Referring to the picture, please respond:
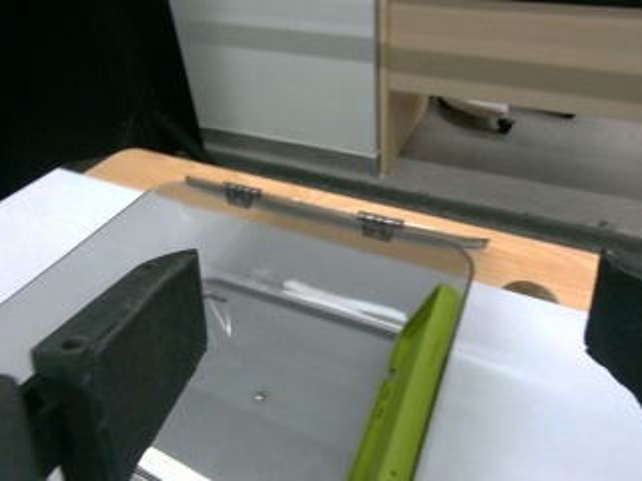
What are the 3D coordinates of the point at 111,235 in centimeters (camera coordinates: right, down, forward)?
(-13.7, -0.3, 29.9)

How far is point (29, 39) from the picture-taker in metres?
1.241

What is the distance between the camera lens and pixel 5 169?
1285 mm

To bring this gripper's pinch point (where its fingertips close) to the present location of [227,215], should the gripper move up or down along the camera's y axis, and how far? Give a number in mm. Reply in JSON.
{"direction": "up", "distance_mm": 25}

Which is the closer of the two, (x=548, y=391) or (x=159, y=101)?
(x=548, y=391)

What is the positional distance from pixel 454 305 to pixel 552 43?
1.134 m

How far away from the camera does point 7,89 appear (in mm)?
1235

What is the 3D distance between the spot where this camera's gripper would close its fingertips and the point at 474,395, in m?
0.211

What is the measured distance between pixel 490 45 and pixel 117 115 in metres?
1.191

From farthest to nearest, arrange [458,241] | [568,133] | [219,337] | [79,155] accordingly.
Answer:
[568,133] > [79,155] > [219,337] > [458,241]

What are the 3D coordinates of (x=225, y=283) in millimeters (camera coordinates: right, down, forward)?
(-80, 37, 380)

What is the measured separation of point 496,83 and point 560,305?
1.067 m

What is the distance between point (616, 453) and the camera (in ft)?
0.794

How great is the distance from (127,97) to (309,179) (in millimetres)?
639

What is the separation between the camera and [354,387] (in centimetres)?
29.4

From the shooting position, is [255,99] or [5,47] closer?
[5,47]

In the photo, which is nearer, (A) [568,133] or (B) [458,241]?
(B) [458,241]

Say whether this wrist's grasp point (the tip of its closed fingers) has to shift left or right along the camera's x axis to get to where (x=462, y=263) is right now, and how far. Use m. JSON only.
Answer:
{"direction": "right", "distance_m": 0.061}

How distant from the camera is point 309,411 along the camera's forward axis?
0.284m

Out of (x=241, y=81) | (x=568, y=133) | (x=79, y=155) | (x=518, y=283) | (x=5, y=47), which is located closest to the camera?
(x=518, y=283)

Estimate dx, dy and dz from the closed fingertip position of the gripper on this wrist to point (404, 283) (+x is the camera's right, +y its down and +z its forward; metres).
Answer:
(0.051, 0.029, 0.247)

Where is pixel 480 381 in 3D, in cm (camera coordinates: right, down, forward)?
(10.8, 9.6, 28.7)

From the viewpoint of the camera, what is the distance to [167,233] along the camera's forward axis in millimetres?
340

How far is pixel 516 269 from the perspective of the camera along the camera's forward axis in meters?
0.387

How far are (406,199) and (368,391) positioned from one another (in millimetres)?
1259

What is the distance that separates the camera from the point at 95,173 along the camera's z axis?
1.882 ft

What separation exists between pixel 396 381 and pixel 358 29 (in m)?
1.225
